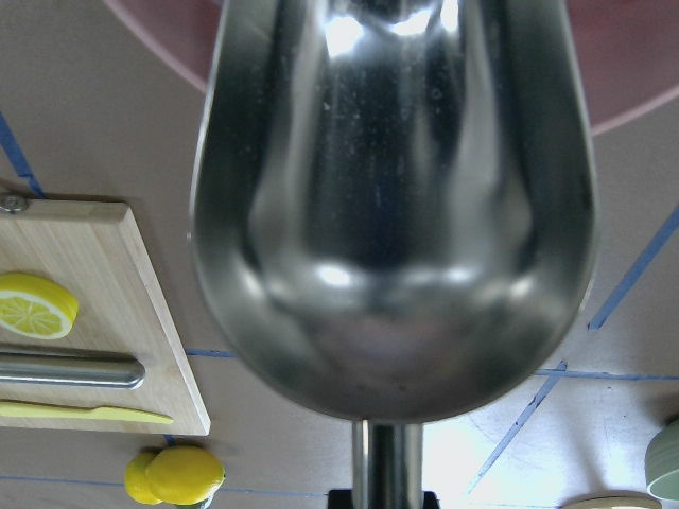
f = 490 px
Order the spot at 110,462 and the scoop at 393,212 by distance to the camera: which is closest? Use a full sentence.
Out of the spot at 110,462 and the scoop at 393,212, closest to the camera is the scoop at 393,212.
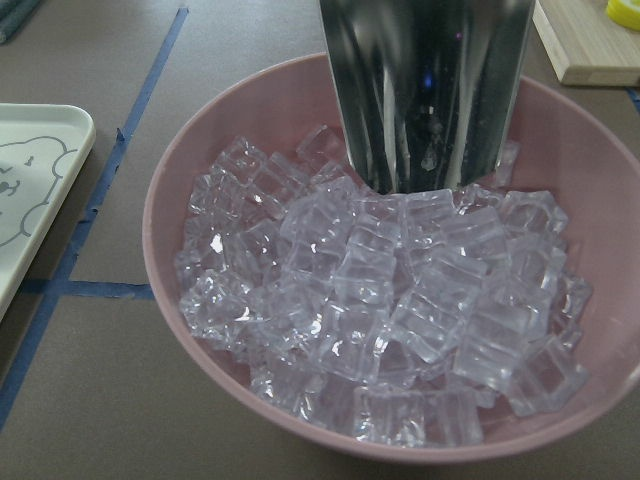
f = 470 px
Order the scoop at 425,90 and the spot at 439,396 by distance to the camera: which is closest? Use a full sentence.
Out of the scoop at 425,90 and the spot at 439,396, closest to the camera is the scoop at 425,90.
